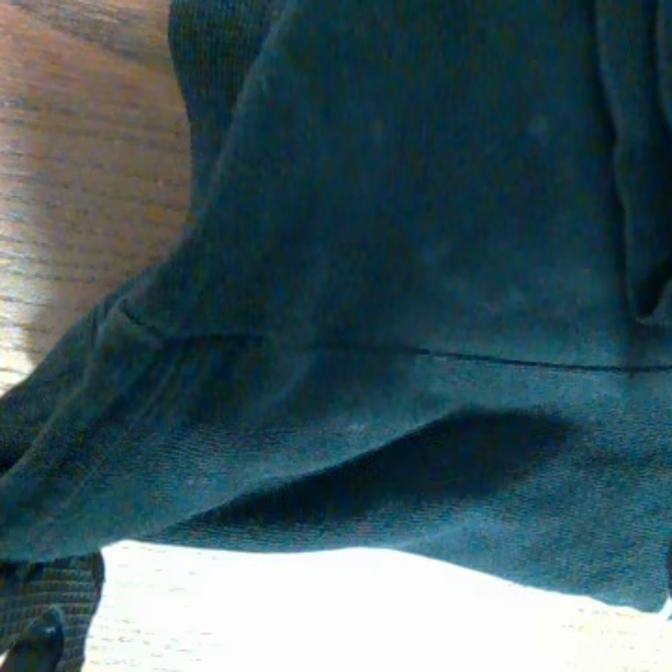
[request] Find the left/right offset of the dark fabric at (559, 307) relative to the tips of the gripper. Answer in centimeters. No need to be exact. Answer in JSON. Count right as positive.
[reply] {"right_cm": 3}
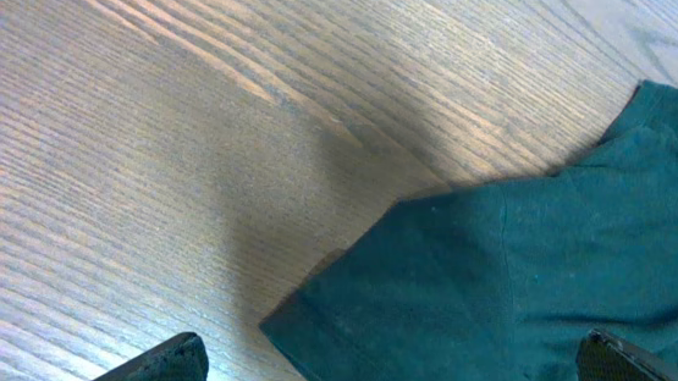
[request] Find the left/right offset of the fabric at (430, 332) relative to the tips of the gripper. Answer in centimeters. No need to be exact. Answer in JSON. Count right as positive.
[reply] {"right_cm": 2}
